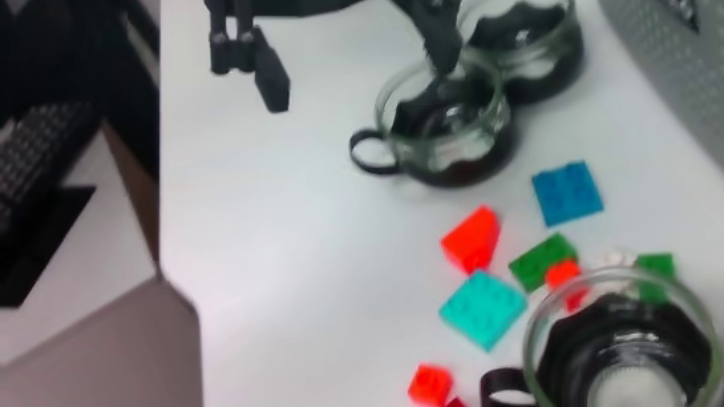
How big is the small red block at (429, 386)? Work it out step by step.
True size ≈ 1.7 cm
Opposite edges: (423, 405), (437, 367)
Size in pixels = √((437 - 423)² + (405 - 367)²) = 40 px
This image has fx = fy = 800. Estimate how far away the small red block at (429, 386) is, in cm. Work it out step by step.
Distance from the camera = focal length · true size / size in pixels = 800 · 1.7 / 40 = 34.0 cm
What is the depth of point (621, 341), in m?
0.335
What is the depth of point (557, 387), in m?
0.323
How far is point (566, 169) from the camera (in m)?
0.423
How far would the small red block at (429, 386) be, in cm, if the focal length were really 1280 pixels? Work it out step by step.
Distance from the camera = focal length · true size / size in pixels = 1280 · 1.7 / 40 = 54.4 cm
